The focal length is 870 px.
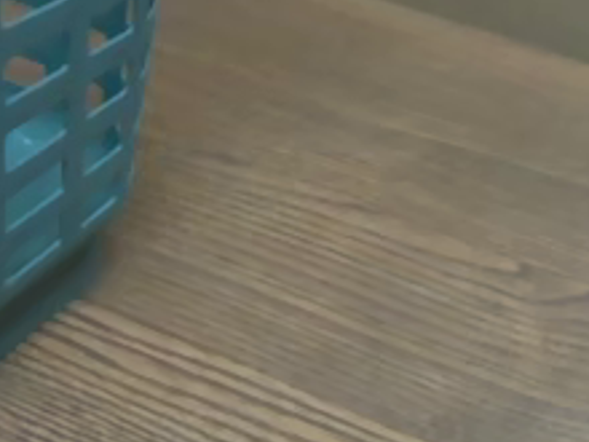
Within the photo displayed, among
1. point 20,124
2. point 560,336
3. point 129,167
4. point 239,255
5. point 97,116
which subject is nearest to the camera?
point 20,124

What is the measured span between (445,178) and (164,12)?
232 millimetres

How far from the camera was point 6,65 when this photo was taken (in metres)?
0.244

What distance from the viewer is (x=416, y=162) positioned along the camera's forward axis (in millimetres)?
465

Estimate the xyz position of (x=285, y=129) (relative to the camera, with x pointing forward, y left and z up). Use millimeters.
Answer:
(478, 3, 49)

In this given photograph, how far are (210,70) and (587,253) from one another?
9.60 inches

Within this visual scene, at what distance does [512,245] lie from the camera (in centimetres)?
41.1

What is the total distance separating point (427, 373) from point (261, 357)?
2.52 inches

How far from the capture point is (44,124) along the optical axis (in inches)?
11.24

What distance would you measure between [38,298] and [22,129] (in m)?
0.080

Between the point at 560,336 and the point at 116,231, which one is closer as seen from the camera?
the point at 560,336

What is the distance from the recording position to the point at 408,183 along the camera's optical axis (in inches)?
17.60

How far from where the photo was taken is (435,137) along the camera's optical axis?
1.595 ft

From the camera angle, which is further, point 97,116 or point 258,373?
point 258,373

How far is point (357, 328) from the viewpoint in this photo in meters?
0.357

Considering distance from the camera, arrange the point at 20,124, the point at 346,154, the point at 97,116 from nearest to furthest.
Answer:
the point at 20,124
the point at 97,116
the point at 346,154

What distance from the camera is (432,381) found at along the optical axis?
1.100 feet

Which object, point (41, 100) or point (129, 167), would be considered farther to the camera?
point (129, 167)

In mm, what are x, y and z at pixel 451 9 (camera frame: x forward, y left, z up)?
(647, -119, 160)

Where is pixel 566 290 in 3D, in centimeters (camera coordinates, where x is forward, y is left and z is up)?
(38.6, -12.5, -3.2)

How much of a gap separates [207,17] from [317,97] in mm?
116

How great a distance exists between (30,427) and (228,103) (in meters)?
0.235

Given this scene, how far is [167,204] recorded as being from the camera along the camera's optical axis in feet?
1.358
